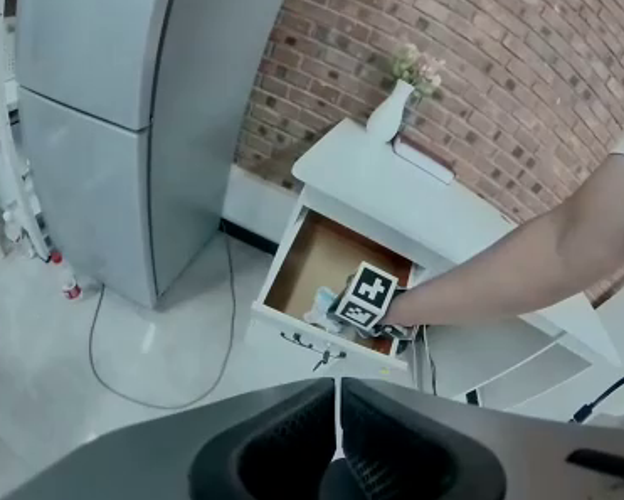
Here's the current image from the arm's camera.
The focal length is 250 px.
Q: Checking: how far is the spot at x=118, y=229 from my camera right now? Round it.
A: about 0.70 meters
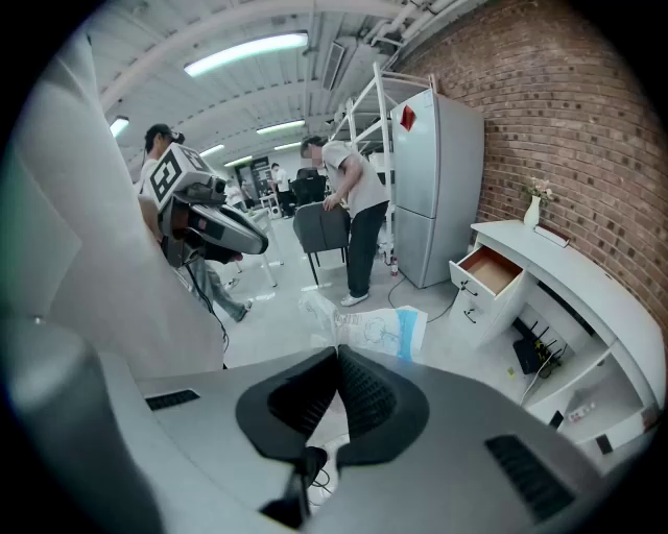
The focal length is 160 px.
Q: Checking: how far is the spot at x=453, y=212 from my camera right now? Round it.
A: about 1.14 meters
